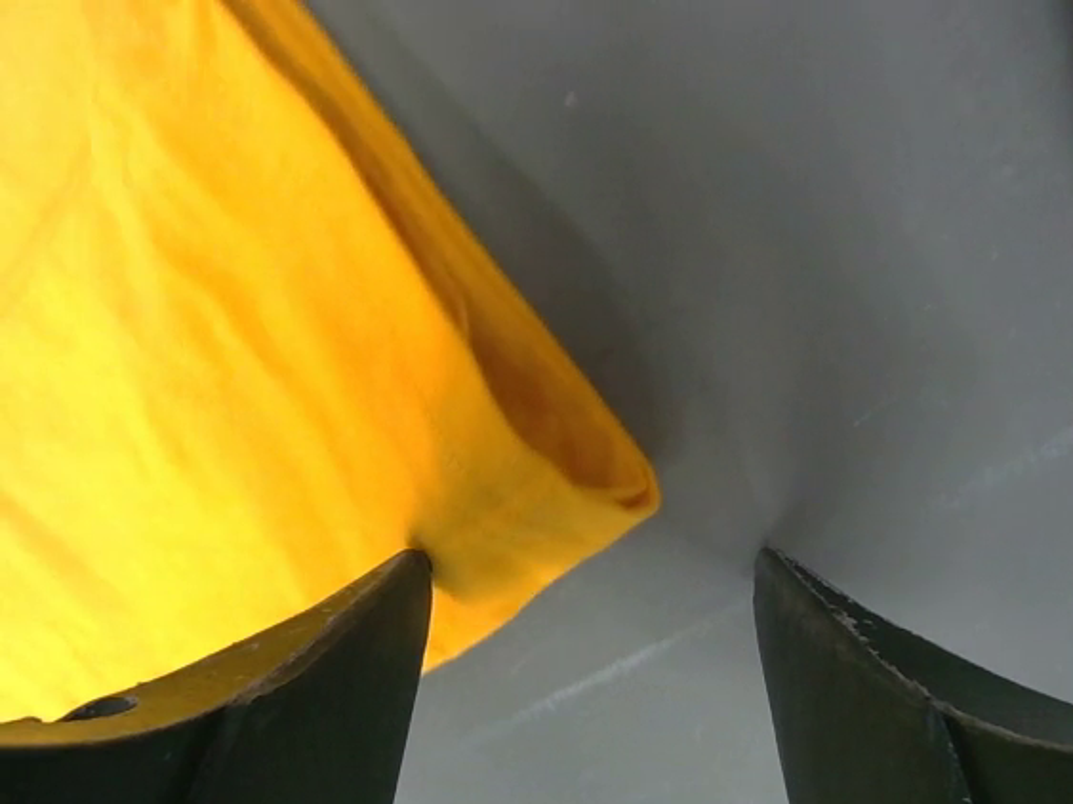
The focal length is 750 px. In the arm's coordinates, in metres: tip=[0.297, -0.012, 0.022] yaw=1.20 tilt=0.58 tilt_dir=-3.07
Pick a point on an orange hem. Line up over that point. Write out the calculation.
Orange hem: at (553, 486)
Where the gripper would land: (595, 558)
Gap right in the image ≈ -0.008 m
Gap up in the image ≈ 0.016 m
Image right, in the arm's axes = (cos(yaw), sin(yaw)) = (cos(1.20), sin(1.20)) = (0.362, 0.932)
Image up, in the arm's axes = (-sin(yaw), cos(yaw)) = (-0.932, 0.362)
Move = gap right × image right + gap up × image up = -0.008 × (0.362, 0.932) + 0.016 × (-0.932, 0.362) = (-0.018, -0.002) m
Target = tip + move = (0.297, -0.012) + (-0.018, -0.002) = (0.279, -0.014) m
Distance to move = √((-0.018)² + (-0.002)²) = 0.018 m
Lined up already (within 0.02 m)? 0.018 < 0.02, so yes
